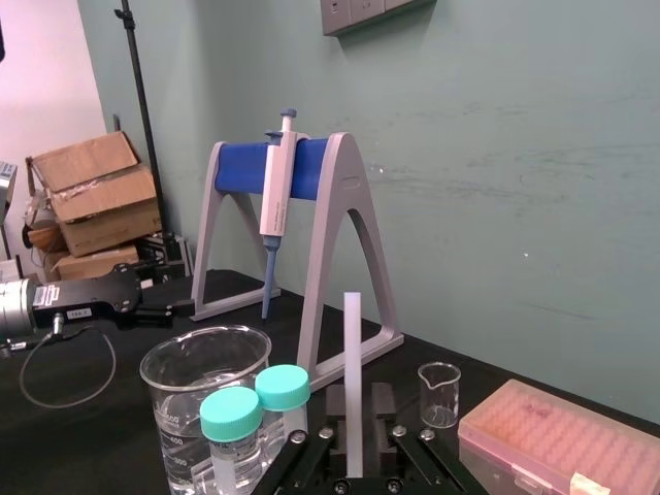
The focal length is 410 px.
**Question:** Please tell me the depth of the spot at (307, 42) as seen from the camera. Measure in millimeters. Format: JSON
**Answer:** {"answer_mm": 932}

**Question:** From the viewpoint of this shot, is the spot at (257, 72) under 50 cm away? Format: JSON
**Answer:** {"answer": false}

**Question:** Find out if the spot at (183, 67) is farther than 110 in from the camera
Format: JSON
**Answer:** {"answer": false}

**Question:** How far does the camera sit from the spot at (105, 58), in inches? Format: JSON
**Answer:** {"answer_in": 80.3}

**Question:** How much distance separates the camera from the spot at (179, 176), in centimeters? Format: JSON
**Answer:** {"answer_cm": 164.2}

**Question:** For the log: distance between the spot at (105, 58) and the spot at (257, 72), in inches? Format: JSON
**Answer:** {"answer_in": 56.1}

